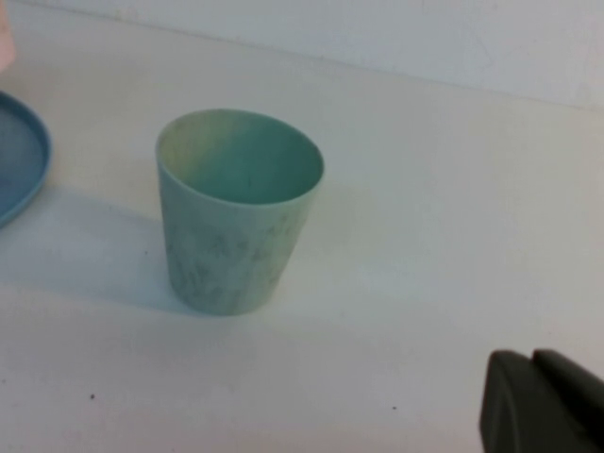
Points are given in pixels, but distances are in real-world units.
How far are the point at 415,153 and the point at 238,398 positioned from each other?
0.856 feet

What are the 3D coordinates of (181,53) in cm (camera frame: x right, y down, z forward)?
(-10.0, -15.6, 48.5)

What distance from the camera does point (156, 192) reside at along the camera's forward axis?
351 millimetres

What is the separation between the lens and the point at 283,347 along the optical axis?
0.940 feet

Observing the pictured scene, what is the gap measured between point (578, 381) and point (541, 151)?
43.2 centimetres

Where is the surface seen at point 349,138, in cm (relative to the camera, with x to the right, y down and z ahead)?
(3.8, -7.8, 44.3)

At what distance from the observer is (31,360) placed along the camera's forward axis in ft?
0.829

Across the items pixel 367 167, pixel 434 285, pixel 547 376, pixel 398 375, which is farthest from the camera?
pixel 367 167

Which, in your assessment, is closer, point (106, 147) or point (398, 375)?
point (398, 375)

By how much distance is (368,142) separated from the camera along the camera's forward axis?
44.4 cm

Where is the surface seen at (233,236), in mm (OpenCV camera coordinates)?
(-29, -1, 245)

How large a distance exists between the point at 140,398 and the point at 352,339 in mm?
110

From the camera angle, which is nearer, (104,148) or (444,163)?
(104,148)

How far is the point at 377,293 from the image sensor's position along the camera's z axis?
328 mm

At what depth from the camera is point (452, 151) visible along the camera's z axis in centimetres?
46.1

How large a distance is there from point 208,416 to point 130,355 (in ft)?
0.154

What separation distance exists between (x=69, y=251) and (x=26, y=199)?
0.135ft

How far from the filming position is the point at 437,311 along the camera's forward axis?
328 mm

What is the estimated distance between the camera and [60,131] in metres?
0.375

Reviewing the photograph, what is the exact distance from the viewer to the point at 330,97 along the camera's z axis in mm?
483

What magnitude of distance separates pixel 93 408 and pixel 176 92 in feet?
0.879

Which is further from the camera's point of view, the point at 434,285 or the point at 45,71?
the point at 45,71

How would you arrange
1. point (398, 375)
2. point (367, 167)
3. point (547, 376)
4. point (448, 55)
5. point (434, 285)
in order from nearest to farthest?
point (547, 376), point (398, 375), point (434, 285), point (367, 167), point (448, 55)
